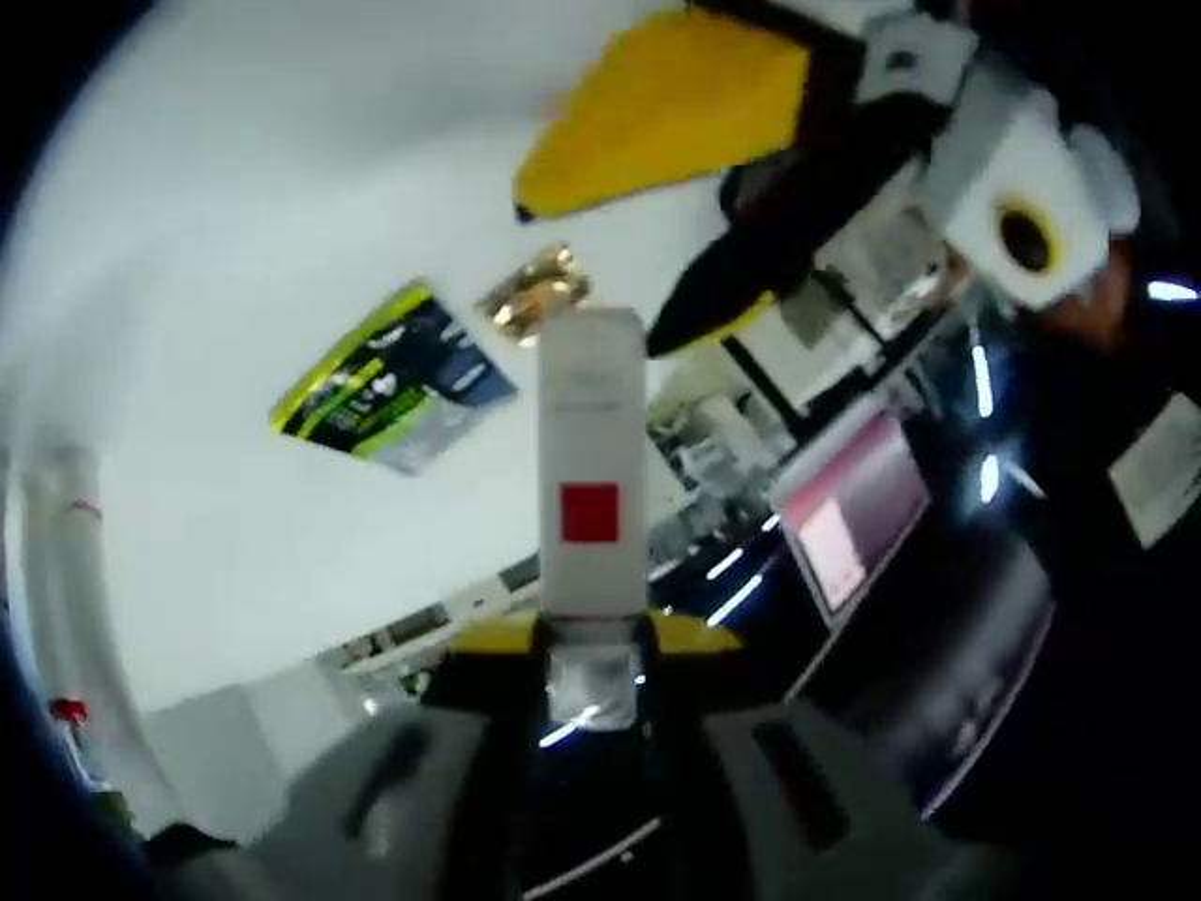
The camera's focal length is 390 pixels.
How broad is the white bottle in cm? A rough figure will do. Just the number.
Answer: 3
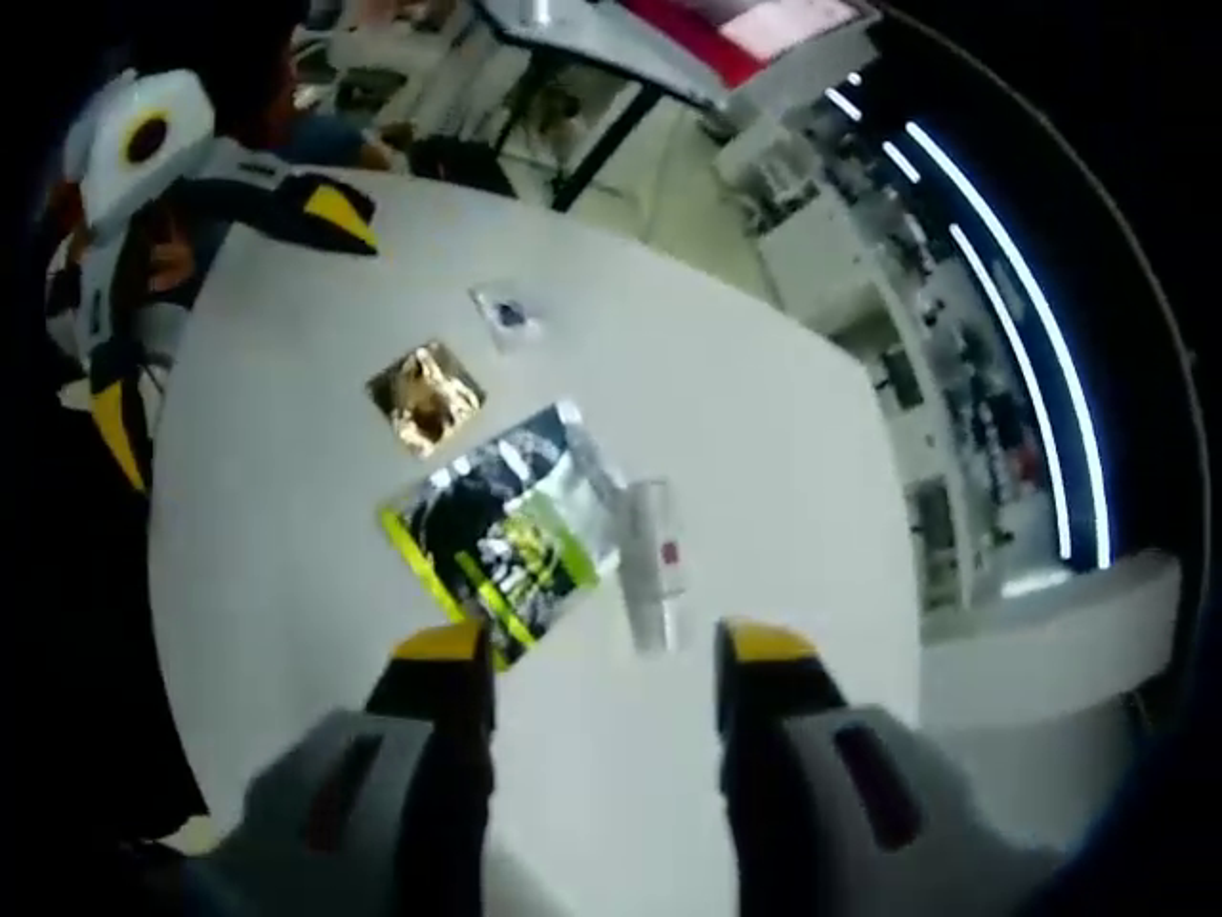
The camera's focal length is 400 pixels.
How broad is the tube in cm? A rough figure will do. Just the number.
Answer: 4
